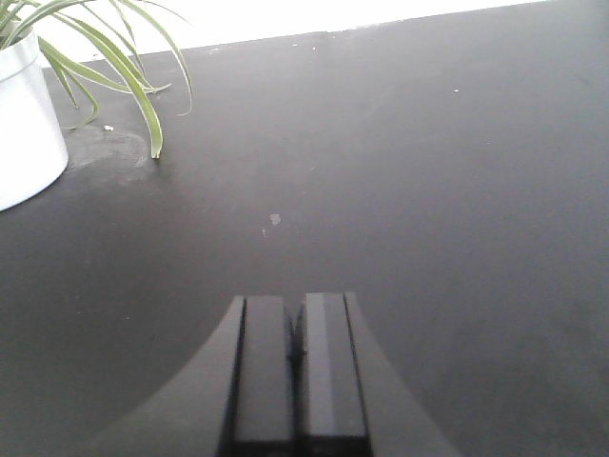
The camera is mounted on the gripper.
Which is further off, point (115,320) or point (481,388)? Answer in a sentence. Point (115,320) is more distant.
Pick the farther one: point (360,68) or point (465,437). Answer in a sentence. Point (360,68) is farther.
distance from camera to point (206,66)? A rough figure will do. Answer in a sentence. It's 68 centimetres away.
How far apart, point to point, are point (584,332) and point (400,156)? A rough figure will do. Tell me briefly. Around 21 centimetres, point to point.
Which is nearest the camera out of point (400,156) and point (584,332)? Tell me briefly. Point (584,332), it seems.
How far does point (481,388) sit from point (465,437)? A rough figure will do. Tell me briefly. ~3 centimetres
Tell me the distance between point (360,68) and point (115,320). A rough figure will do. Tell me briefly. approx 43 centimetres
